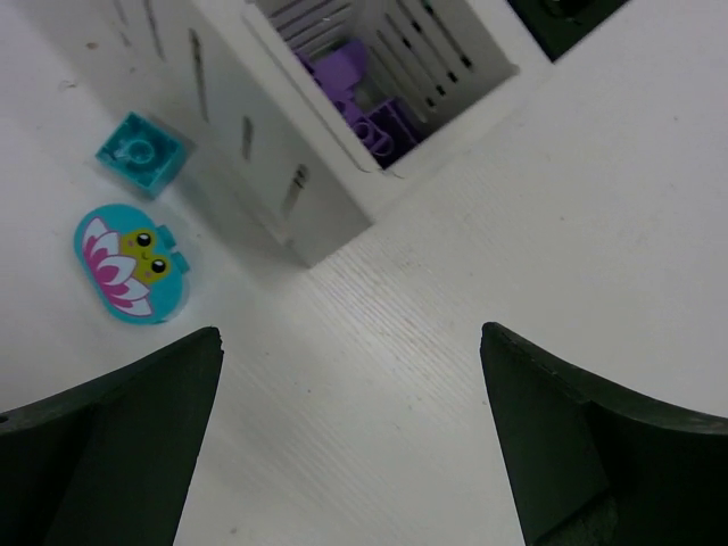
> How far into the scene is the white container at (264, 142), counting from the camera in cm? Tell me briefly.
It's about 17.9 centimeters away.
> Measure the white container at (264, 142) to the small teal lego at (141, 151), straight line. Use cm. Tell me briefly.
Around 10.2 centimeters.
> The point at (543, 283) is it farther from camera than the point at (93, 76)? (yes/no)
Yes.
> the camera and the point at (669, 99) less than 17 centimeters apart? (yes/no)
No.
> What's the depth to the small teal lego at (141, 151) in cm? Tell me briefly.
About 24.0 centimeters from the camera.
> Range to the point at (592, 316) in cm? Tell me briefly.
The depth is 33.2 centimeters.
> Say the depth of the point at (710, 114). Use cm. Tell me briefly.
38.8 centimeters or so.
